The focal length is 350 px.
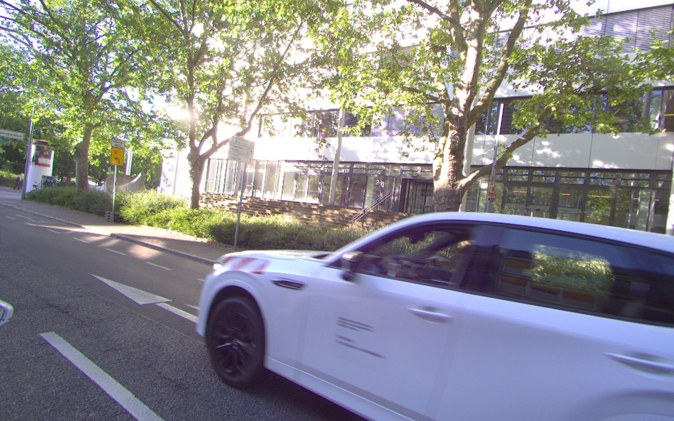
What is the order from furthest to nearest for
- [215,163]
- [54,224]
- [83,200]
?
[215,163] > [83,200] > [54,224]

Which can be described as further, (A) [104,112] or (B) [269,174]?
(B) [269,174]

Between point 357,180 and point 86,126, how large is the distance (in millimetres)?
24589

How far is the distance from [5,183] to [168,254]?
147 ft

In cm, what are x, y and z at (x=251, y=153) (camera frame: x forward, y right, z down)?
(1134, -285, -210)

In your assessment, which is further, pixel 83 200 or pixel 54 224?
pixel 83 200

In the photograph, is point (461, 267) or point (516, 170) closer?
point (461, 267)

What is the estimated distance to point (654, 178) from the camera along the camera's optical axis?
16049 millimetres

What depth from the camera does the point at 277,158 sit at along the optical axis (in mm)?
28020

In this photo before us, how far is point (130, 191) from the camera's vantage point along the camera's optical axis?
17938 millimetres

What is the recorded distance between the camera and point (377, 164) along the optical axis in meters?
23.6

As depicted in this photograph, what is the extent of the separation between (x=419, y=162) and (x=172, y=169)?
1037 inches

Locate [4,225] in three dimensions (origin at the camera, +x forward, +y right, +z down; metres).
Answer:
(11.03, -10.63, 0.17)

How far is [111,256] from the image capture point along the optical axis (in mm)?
8338

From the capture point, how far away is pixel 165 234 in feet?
42.9

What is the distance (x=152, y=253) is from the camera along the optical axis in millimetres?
9623

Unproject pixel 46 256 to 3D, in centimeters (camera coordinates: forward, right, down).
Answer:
(717, -604, 73)

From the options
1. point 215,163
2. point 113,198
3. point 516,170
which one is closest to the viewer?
point 113,198

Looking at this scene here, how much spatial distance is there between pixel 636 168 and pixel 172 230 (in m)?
20.9

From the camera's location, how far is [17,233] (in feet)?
31.8

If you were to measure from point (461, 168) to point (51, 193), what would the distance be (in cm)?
2271

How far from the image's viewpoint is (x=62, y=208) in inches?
739

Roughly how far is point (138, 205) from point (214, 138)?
13.9ft
